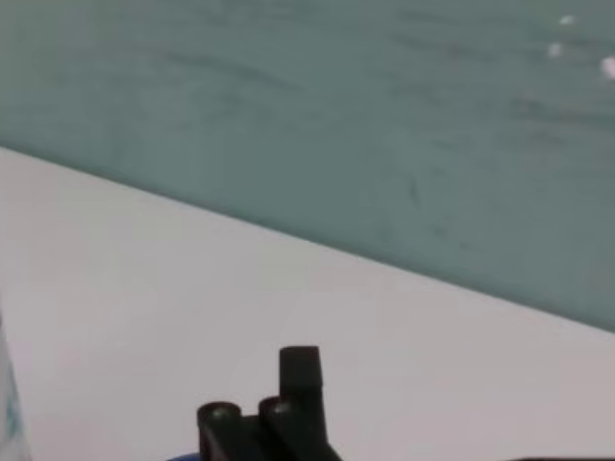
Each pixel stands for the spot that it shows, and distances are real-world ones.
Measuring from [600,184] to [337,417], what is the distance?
0.513ft

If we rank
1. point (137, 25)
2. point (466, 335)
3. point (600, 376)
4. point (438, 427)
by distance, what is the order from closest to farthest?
point (438, 427) < point (600, 376) < point (466, 335) < point (137, 25)

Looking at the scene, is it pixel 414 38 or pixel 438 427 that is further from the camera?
pixel 414 38

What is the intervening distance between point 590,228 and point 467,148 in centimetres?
7.1

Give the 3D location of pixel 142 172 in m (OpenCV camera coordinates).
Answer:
(-0.116, -0.041, 0.665)

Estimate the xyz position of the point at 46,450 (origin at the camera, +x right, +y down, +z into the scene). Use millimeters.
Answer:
(-108, 91, 393)

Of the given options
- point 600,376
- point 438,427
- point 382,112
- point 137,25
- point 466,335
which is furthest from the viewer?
point 137,25

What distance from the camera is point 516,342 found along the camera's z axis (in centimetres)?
44.8

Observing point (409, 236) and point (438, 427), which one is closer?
point (438, 427)

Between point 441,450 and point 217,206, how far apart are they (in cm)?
28.7

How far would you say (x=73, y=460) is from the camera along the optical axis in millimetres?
385

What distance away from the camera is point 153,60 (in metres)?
0.61

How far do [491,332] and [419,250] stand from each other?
0.248 ft

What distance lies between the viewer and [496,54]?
441mm

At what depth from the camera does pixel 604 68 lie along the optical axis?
41.0 cm

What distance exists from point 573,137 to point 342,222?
0.517 ft

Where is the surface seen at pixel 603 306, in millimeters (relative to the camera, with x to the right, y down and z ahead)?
(138, 35, 453)

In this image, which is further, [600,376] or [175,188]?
[175,188]

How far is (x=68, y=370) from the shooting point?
0.45 meters

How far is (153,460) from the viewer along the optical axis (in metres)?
0.38

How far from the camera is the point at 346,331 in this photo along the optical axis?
0.47 m

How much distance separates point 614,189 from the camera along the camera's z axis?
16.82 inches

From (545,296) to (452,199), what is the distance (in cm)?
6.6
